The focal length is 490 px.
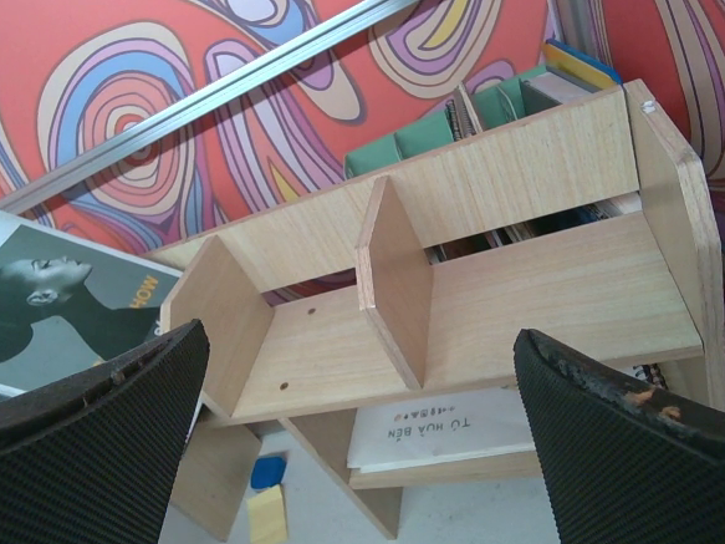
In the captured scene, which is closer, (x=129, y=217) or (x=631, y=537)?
(x=631, y=537)

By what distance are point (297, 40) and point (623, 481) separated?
0.649m

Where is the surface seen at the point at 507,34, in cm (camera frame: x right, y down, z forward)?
(19.7, -32.1, 66.4)

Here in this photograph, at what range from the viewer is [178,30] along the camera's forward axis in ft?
2.165

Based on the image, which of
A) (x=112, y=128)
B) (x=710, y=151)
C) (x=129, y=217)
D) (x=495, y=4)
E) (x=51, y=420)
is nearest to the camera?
(x=51, y=420)

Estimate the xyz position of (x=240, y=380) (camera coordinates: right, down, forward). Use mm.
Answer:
(-114, 101, 460)

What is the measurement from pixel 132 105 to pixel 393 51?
1.246 ft

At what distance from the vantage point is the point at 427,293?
0.426 metres

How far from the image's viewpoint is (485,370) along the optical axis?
349 millimetres

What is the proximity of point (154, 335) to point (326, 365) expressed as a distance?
16.2 centimetres

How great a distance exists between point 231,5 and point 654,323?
620mm

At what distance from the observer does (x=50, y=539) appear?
0.252 ft

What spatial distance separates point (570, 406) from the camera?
4.35 inches

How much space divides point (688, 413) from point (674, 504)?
16 millimetres

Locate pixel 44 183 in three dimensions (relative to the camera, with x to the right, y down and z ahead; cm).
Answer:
(-46.0, -12.7, 71.0)

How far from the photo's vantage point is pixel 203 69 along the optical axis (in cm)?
68.6

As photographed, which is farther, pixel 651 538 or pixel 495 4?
pixel 495 4

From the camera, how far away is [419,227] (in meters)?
0.433

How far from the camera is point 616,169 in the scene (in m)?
0.370

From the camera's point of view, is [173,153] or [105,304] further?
[173,153]

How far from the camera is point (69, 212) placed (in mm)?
786

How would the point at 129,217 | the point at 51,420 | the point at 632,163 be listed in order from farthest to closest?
1. the point at 129,217
2. the point at 632,163
3. the point at 51,420

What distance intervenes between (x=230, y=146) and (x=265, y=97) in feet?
0.307
